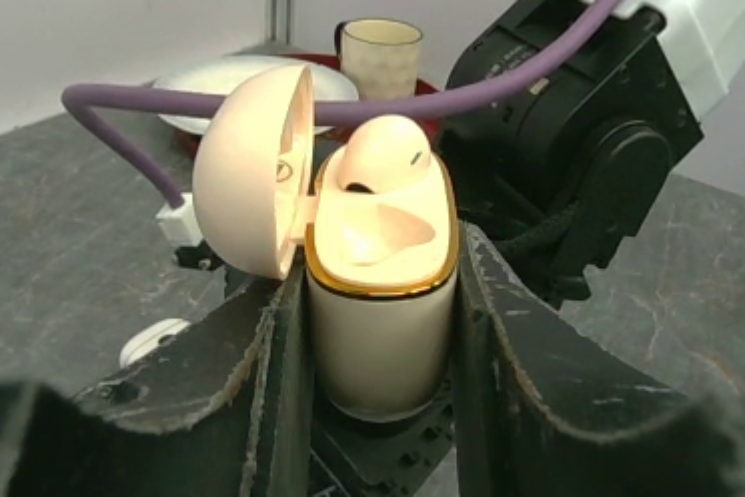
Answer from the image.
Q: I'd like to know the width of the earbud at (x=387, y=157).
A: The true width of the earbud at (x=387, y=157) is 1.5 cm.
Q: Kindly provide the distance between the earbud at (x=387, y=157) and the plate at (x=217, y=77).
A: The estimated distance from the plate at (x=217, y=77) to the earbud at (x=387, y=157) is 74.8 cm.
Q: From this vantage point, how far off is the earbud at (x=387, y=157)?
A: The range from the camera to the earbud at (x=387, y=157) is 12.8 cm.
